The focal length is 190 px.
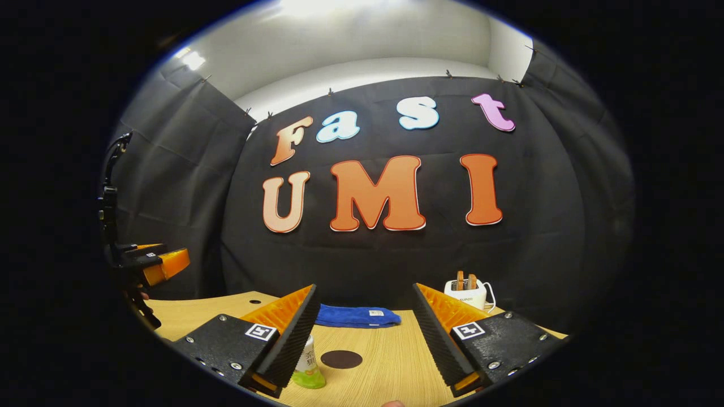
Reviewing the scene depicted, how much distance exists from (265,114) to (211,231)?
1213 mm

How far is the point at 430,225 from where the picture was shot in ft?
1.842

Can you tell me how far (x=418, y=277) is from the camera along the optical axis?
0.546m

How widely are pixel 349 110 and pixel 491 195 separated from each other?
0.813 meters

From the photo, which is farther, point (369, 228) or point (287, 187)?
point (287, 187)

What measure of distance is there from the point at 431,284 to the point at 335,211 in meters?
0.458

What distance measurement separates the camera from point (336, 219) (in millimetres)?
665

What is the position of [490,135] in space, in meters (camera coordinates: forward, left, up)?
(0.548, -0.513, 0.332)

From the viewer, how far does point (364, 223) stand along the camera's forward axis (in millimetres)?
635

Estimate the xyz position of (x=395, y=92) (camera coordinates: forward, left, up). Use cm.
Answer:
(78.3, -17.4, 70.9)

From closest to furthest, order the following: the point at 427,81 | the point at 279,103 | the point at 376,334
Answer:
the point at 376,334 < the point at 427,81 < the point at 279,103

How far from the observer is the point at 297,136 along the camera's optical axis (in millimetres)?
902

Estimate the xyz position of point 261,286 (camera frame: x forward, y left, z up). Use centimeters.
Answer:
(69.5, 48.7, -42.4)

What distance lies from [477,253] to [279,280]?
78.4 centimetres

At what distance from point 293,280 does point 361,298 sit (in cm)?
29.8

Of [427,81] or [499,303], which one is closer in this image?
[499,303]

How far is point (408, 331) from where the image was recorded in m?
0.402

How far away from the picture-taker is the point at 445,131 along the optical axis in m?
0.625

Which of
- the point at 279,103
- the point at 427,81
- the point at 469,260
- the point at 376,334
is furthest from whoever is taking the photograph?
the point at 279,103

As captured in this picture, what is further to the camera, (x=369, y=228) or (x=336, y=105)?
(x=336, y=105)

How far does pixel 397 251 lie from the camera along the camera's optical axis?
580mm

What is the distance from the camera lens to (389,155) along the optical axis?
673mm

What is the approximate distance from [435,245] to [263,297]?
2.520ft
